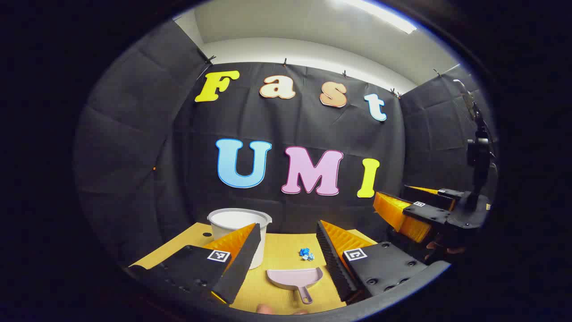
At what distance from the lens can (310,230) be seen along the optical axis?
0.793 m

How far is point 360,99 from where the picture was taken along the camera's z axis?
88.6cm

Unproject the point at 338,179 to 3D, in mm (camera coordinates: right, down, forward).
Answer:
(327, 109, 825)

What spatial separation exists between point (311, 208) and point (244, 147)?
0.563 meters

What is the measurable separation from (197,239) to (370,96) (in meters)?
1.618

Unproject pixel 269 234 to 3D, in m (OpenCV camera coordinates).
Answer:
(-0.095, 0.495, 0.787)

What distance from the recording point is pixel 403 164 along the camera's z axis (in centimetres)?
86.0

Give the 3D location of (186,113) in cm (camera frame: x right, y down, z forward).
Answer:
(-70.0, -40.6, 77.5)

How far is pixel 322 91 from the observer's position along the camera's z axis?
86.2 cm

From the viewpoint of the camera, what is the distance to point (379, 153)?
856 millimetres

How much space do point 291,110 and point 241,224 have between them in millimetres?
764

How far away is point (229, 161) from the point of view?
77.9 centimetres

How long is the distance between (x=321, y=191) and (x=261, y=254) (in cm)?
51.8

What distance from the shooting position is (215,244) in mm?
87

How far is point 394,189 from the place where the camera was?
0.845 metres

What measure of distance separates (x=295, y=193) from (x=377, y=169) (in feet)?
1.997

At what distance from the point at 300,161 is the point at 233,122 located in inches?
19.24

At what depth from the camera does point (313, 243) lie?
67.1 cm
